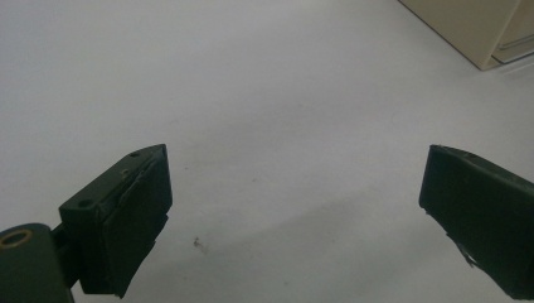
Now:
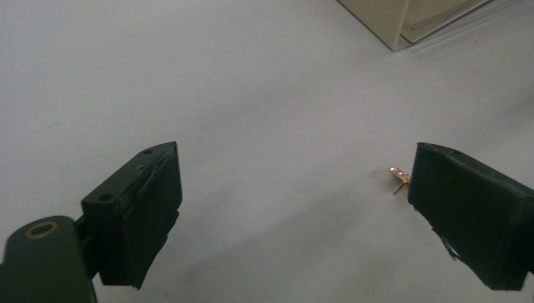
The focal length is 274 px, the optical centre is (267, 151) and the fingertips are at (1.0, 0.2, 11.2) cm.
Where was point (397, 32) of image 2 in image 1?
[490, 51]
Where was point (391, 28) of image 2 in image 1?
[483, 48]
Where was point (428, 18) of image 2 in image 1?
[521, 38]
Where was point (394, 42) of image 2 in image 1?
[485, 61]
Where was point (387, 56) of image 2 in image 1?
[473, 75]
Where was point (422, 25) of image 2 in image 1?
[515, 45]
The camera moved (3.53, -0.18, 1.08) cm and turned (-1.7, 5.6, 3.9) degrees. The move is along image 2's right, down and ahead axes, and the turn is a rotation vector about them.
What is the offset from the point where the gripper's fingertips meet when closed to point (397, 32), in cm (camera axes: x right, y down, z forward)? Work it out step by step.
Match in image 1: (490, 51)
Lens distortion: small
With the camera's turn undone = (490, 51) rotated by (1.7, -5.6, -3.9) degrees = (444, 36)
Disparity in x = 444 - 397 = 47 px
Pixels from centre = 444 - 267 = 177 px
Depth = (focal length × move right - pixels from centre × move ahead) / disparity = (274 × 3.53 - 177 × 1.08) / 47 = (967.22 - 191.16) / 47 = 776.06 / 47 = 16.5 cm
Right of the camera = (x - centre x) × depth / focal length = (397 - 267) × 16.5 / 274 = 7.8 cm
Down from the camera = (y - centre y) × depth / focal length = (32 - 151) × 16.5 / 274 = -7.2 cm
From the fingertips = (right, down, depth) - fingertips = (7.8, -7.2, 16.5) - (1.0, 0.2, 11.2) = (6.8, -7.4, 5.3) cm
Is that point where the fingertips would close? no
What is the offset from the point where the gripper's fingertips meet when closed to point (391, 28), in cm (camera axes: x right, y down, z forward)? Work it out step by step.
Match in image 1: (483, 48)
Lens distortion: small
With the camera's turn undone = (483, 48) rotated by (1.7, -5.6, -3.9) degrees = (438, 33)
Disparity in x = 438 - 391 = 47 px
Pixels from centre = 438 - 267 = 171 px
Depth = (focal length × move right - pixels from centre × move ahead) / disparity = (274 × 3.53 - 171 × 1.08) / 47 = (967.22 - 184.68) / 47 = 782.54 / 47 = 16.6 cm
Right of the camera = (x - centre x) × depth / focal length = (391 - 267) × 16.6 / 274 = 7.5 cm
Down from the camera = (y - centre y) × depth / focal length = (28 - 151) × 16.6 / 274 = -7.5 cm
From the fingertips = (right, down, depth) - fingertips = (7.5, -7.5, 16.6) - (1.0, 0.2, 11.2) = (6.5, -7.7, 5.4) cm
Is that point where the fingertips would close? no
